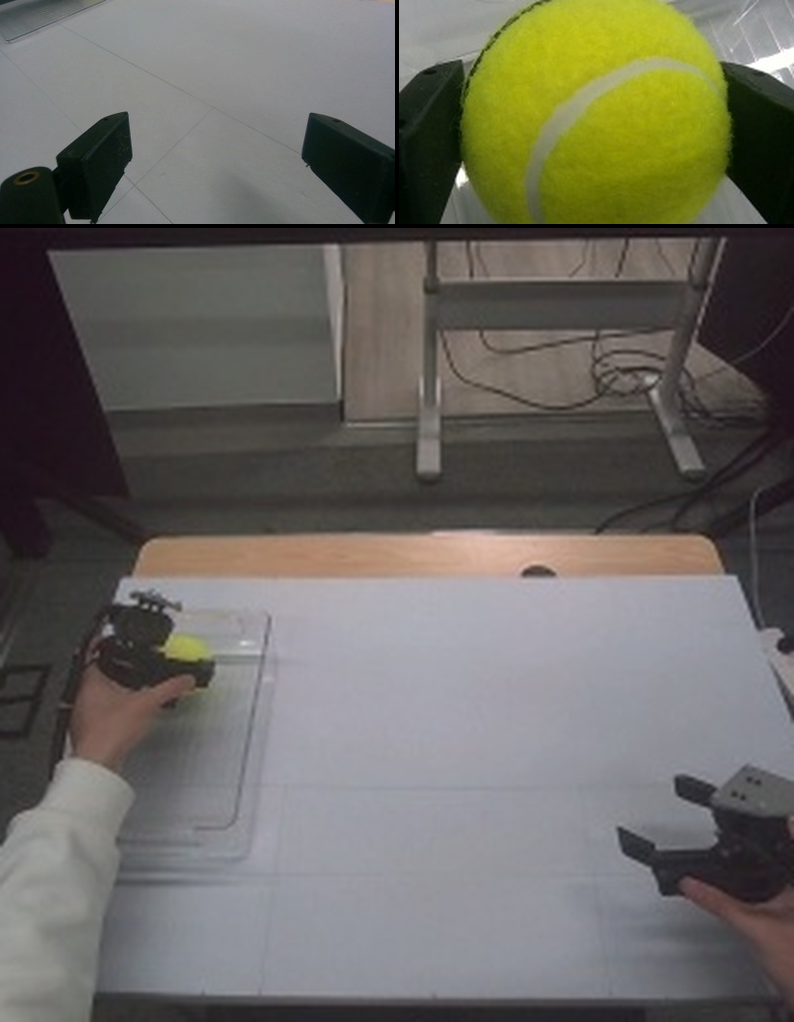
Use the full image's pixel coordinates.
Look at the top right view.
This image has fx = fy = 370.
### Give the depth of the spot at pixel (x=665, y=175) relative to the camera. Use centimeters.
About 7.9 cm.

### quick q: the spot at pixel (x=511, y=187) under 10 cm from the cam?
yes

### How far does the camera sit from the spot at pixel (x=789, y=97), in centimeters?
8.8 cm from the camera.

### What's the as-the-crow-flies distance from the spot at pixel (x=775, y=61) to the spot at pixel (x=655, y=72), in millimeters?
My estimate is 85 mm.

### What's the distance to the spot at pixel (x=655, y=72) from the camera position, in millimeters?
Depth: 78 mm.

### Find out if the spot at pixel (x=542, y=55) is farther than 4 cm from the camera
yes

